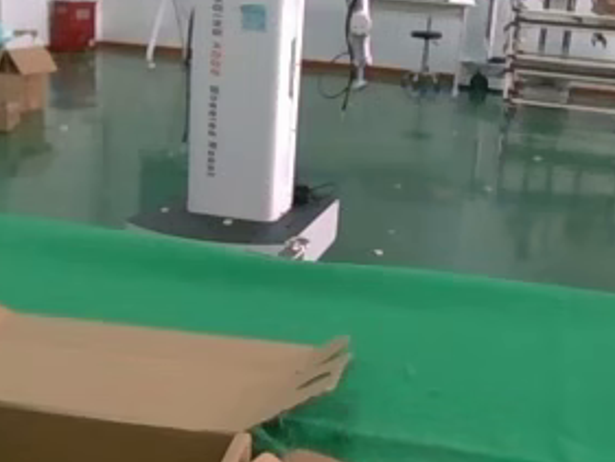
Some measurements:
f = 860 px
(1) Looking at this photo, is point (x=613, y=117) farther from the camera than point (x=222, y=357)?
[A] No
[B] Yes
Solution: B
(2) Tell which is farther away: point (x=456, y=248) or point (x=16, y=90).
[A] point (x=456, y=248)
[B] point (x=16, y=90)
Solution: B
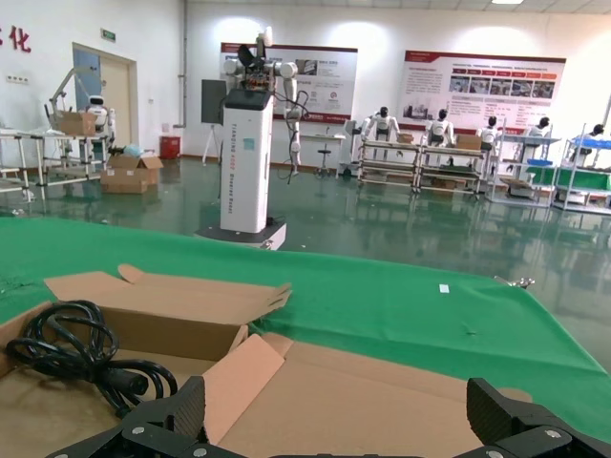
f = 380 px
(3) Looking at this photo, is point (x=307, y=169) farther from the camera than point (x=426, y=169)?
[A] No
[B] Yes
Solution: B
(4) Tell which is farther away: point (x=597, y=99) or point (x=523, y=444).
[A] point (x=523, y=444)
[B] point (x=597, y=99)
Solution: B
